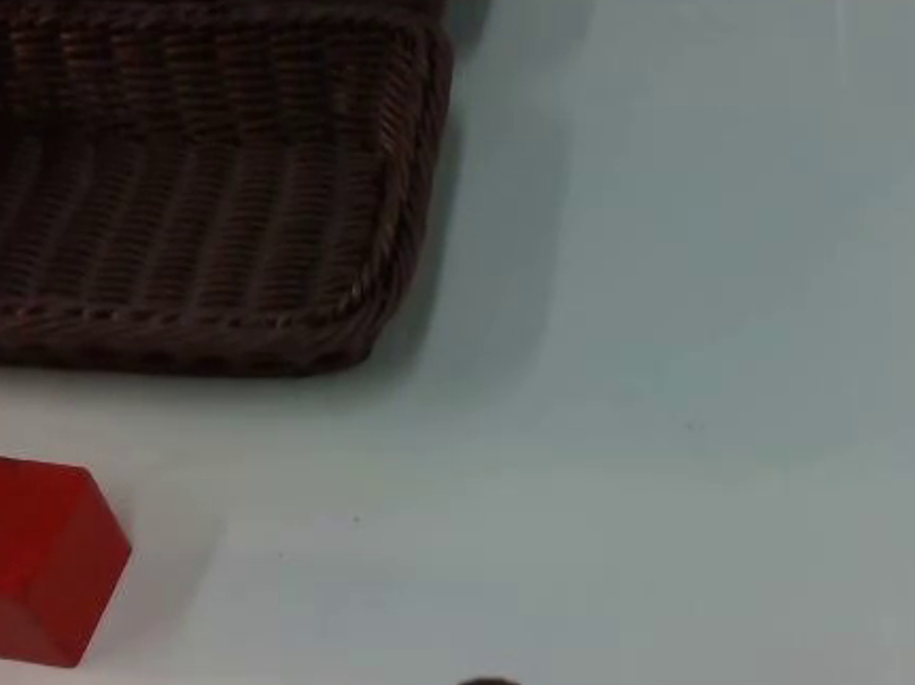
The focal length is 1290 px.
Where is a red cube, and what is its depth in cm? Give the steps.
Pixel: (15, 556)
Opposite edges: (2, 658), (30, 461)
Size in the image = sqrt((30 - 2)^2 + (658 - 461)^2) = 199 px
Physical size ≈ 6.6 cm
Distance = focal length * physical size / size in the image = 1290 * 6.6 / 199 = 42.8 cm
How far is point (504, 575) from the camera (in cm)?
44.9
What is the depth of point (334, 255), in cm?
53.5
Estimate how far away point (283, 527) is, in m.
0.466
